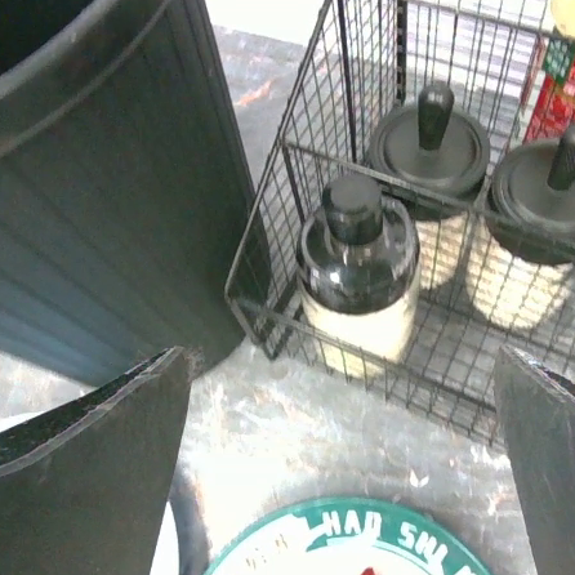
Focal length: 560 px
Input: What's the camera's distance to the round black lid located at (431, 143)?
Output: Roughly 0.275 m.
Input: For the green-rimmed plate and the round black container located at (556, 190), which is farther from the camera?
Output: The green-rimmed plate.
Input: In this picture, how far from the camera is the black-lidded jar located at (359, 237)?
Output: Roughly 0.240 m.
Input: I want to know how far the green-rimmed plate located at (302, 553) is from the black-lidded jar located at (359, 237).
Output: Roughly 0.203 m.
